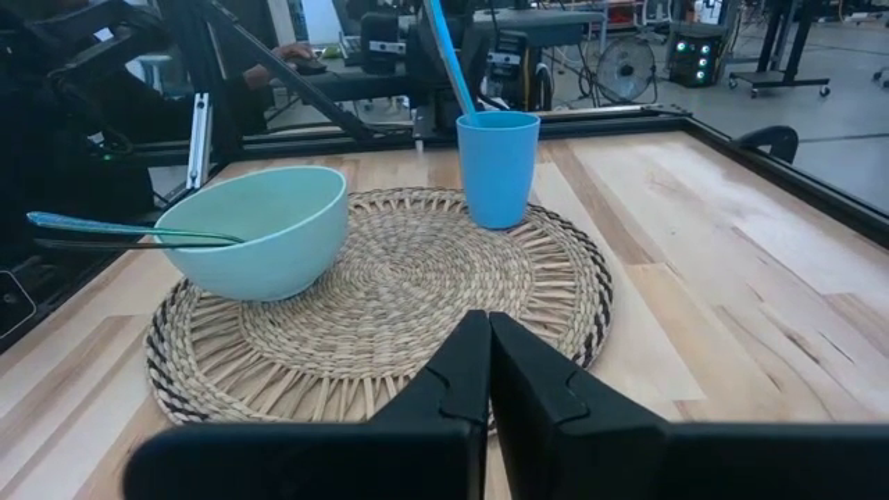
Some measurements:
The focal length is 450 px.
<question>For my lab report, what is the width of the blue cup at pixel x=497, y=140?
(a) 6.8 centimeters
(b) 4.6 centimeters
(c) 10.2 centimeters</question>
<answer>(a)</answer>
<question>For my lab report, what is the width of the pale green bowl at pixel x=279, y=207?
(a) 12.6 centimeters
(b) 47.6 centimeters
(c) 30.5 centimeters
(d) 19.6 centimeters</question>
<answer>(a)</answer>
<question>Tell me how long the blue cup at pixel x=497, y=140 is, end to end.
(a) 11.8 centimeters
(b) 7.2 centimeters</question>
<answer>(a)</answer>
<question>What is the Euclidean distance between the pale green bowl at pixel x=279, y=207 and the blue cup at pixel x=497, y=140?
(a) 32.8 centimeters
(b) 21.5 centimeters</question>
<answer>(b)</answer>
